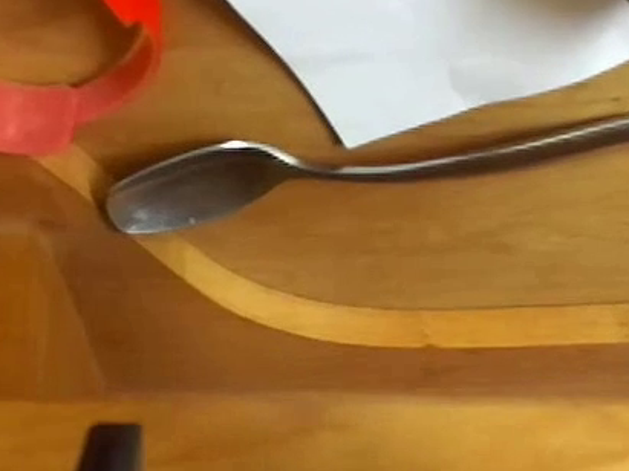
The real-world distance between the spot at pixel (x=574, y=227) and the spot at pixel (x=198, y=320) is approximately 15.2cm.
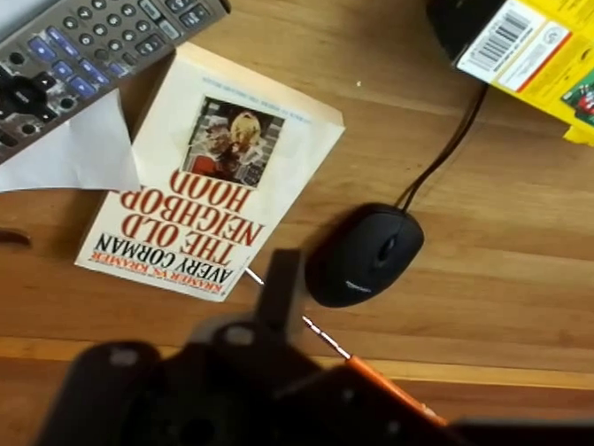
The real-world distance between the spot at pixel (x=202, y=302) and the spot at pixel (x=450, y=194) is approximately 21.0cm.
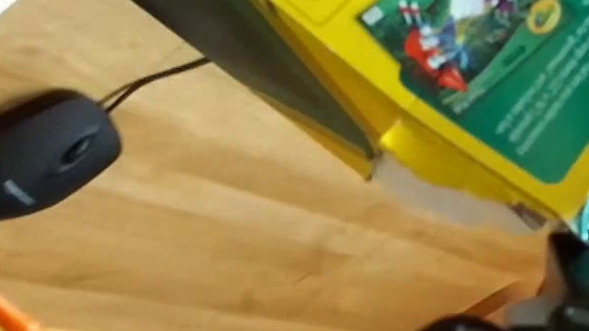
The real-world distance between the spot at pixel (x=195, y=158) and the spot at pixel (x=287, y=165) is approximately 6.7cm.
